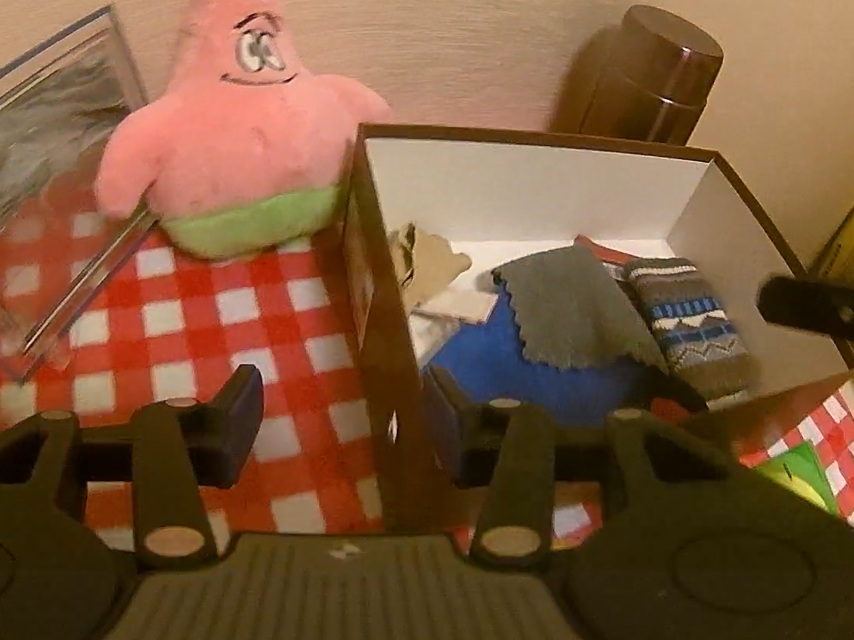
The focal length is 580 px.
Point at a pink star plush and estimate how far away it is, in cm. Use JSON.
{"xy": [236, 137], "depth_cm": 36.6}
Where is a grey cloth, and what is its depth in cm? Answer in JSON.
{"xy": [574, 313], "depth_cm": 39.6}
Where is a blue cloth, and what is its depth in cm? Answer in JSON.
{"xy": [520, 371], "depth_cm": 36.2}
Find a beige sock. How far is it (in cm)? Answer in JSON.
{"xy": [424, 260], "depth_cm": 43.1}
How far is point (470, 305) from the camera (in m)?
0.406
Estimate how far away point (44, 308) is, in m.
0.355
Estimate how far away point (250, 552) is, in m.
0.059
